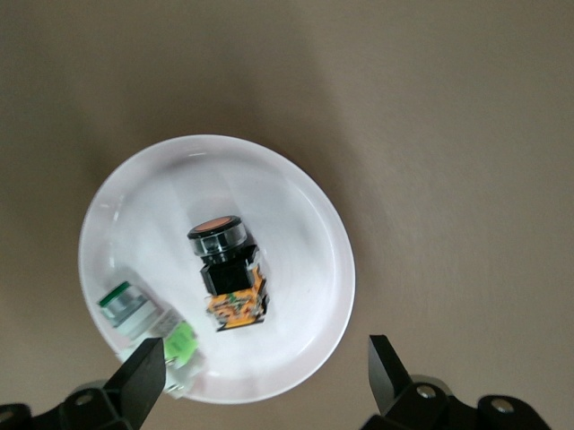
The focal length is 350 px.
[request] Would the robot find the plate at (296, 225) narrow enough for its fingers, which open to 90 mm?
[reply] Nope
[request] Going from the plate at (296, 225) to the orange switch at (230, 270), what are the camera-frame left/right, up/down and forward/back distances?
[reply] Left by 40 mm / down by 27 mm / back by 17 mm
